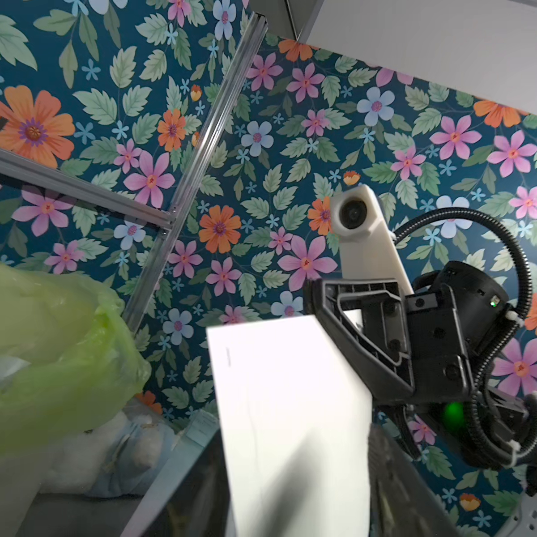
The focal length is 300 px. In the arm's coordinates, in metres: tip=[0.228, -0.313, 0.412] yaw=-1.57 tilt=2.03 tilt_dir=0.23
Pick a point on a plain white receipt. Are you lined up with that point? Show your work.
Plain white receipt: at (290, 418)
Where the gripper would land if lowered straight down: (297, 460)
Gap right in the picture ~ -0.007 m
Gap up in the picture ~ 0.004 m
Picture right, in the arm's axes = (cos(yaw), sin(yaw)) = (cos(-1.57), sin(-1.57)) = (0.001, -1.000)
Picture up, in the arm's axes = (-sin(yaw), cos(yaw)) = (1.000, 0.001)
Move = gap right * picture right + gap up * picture up = -0.007 * (0.001, -1.000) + 0.004 * (1.000, 0.001) = (0.004, 0.007) m
Goal = tip + move = (0.228, -0.313) + (0.004, 0.007) = (0.232, -0.306) m
Distance to move = sqrt(0.004**2 + 0.007**2) = 0.008 m
Lined up (within 0.02 m)? 0.008 < 0.02, so yes
